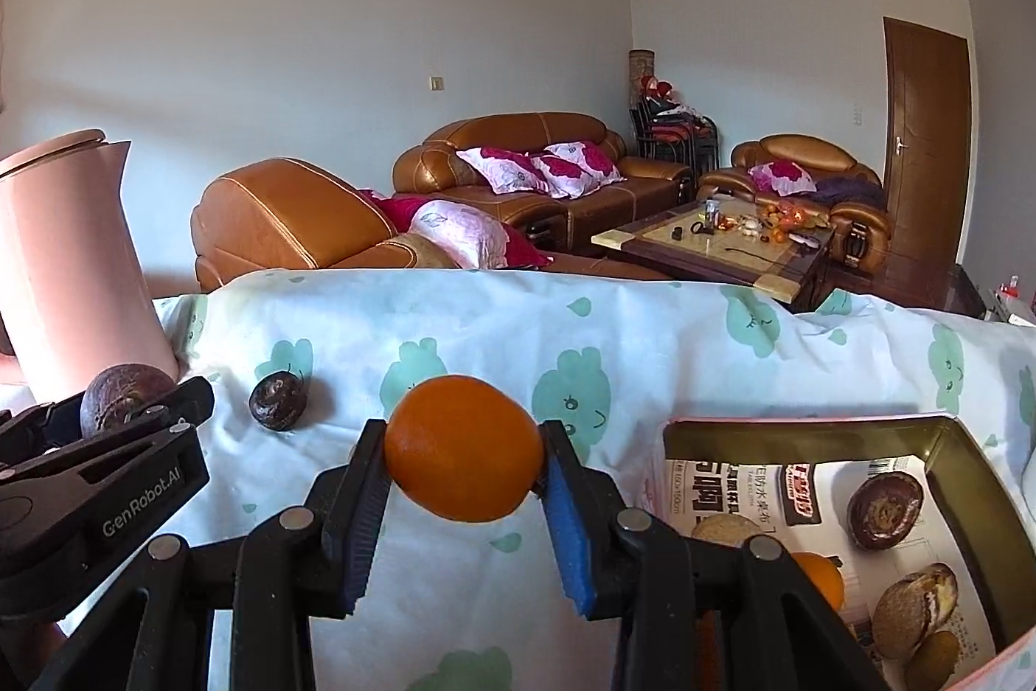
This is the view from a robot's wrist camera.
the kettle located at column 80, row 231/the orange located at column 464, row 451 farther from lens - the kettle
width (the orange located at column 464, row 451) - 3.7 cm
